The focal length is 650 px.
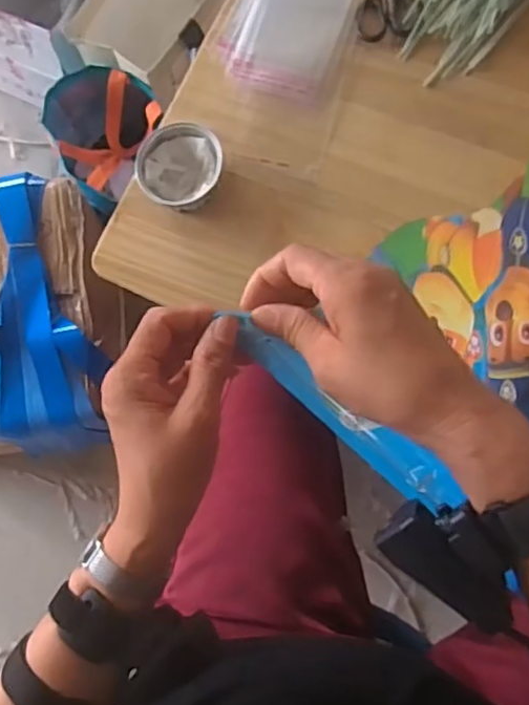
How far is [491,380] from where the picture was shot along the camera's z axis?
600mm

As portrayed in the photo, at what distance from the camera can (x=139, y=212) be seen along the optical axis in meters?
0.665

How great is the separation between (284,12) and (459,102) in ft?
0.652

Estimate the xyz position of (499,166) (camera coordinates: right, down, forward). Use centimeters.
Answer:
(21.7, -17.4, 66.4)

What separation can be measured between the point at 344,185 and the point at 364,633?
1.419 ft

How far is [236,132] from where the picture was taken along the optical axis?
68.1cm

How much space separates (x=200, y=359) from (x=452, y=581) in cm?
17.5

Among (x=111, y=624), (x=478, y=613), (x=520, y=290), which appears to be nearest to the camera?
(x=478, y=613)

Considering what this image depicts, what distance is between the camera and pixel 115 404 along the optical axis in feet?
1.173

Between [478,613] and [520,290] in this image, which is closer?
[478,613]

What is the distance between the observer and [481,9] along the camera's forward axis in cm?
68.9

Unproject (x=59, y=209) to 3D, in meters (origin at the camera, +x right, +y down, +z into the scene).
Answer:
(-0.291, -0.198, 0.894)

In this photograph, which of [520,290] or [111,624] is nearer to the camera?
[111,624]

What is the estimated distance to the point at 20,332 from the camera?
2.778 feet

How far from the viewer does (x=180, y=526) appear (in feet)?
1.241

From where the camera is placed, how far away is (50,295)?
33.86 inches

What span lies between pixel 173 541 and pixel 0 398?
0.562m

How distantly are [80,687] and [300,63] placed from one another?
23.87 inches

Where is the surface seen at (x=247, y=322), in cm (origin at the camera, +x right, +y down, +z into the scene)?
(-1.3, -1.7, 39.4)

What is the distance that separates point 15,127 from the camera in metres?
1.297

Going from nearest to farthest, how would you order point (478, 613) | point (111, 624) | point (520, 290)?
point (478, 613) < point (111, 624) < point (520, 290)

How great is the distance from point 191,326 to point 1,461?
91.1 centimetres
